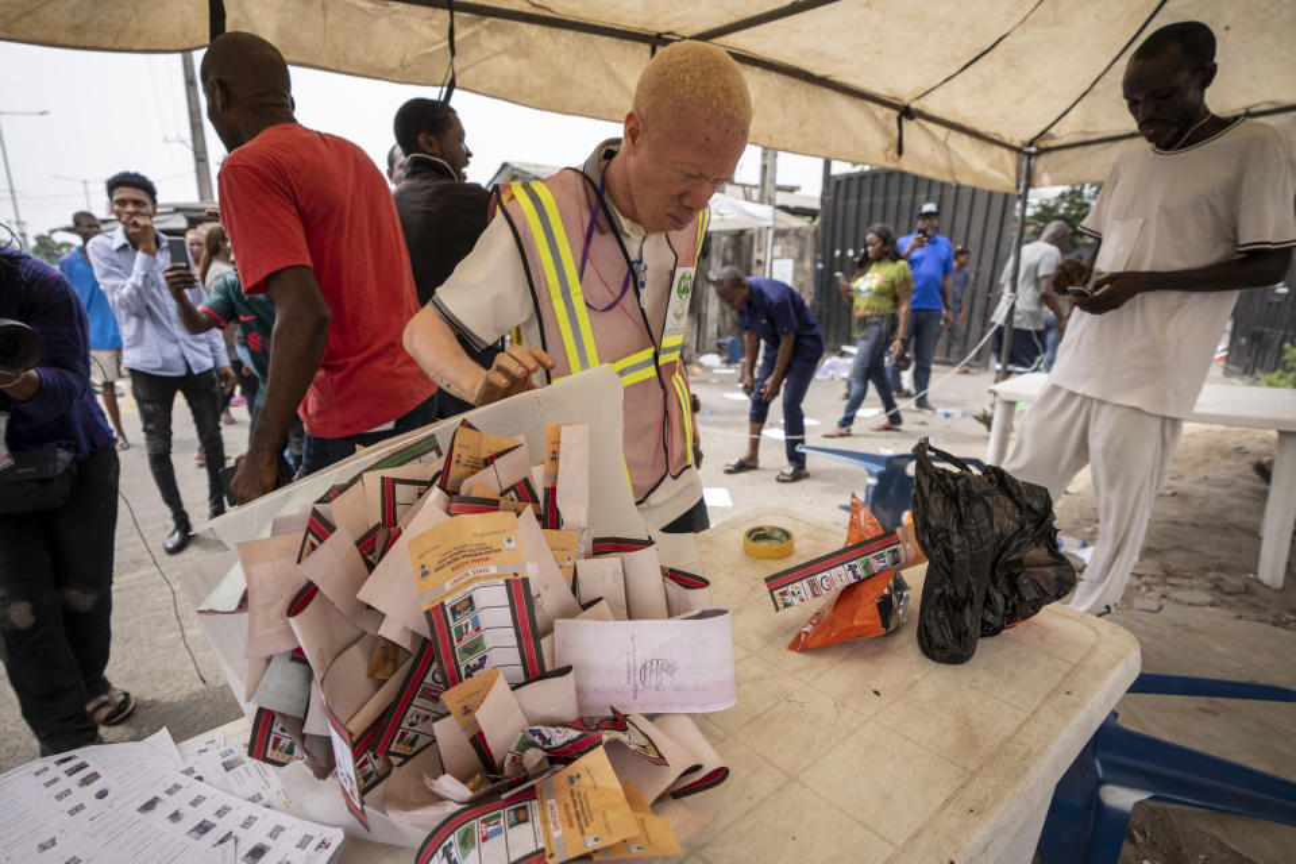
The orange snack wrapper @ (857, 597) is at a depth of 100.9 cm.
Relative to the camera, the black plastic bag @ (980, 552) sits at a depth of 100.0 cm.
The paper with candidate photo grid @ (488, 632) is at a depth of 70.5 cm.
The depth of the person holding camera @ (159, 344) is 283.7 cm.
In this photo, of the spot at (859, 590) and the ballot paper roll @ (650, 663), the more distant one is the spot at (859, 590).
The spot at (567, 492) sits 82.4 cm from the camera.
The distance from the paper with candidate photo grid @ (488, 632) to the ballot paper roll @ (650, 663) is 17.2 cm.
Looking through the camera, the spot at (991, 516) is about 101.9 cm away.
